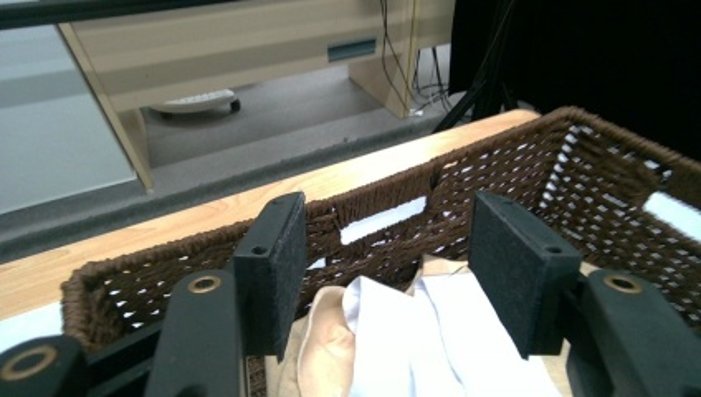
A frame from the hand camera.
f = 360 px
<question>Locate a beige cloth with one point.</question>
<answer>(326, 351)</answer>
<question>Compute the depth of the white cloth at (422, 348) in camera coordinates. Tell me briefly.</question>
<answer>Depth: 24.6 centimetres.</answer>
<question>Of the two, the point at (233, 232) and the point at (665, 23), which one is farther back? Tell me briefly.</question>
<answer>The point at (665, 23) sits farther back.</answer>
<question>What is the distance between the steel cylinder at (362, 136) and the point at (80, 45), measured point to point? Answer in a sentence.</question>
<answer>I'd need a view that shows the steel cylinder, and this one doesn't.</answer>
